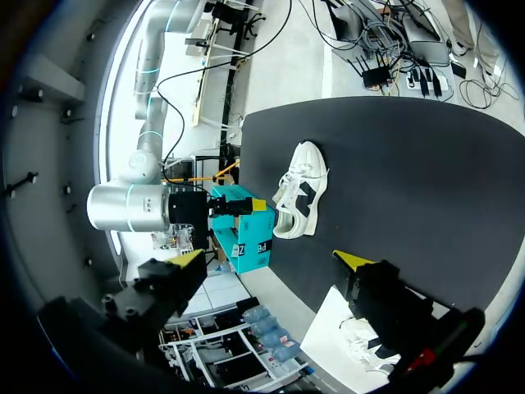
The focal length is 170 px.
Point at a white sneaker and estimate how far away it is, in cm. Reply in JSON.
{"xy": [305, 180], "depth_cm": 46.2}
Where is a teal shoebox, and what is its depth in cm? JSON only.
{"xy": [244, 235], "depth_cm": 64.4}
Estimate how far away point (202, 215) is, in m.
0.306
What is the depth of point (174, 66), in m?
2.238
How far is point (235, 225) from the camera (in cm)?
107.2
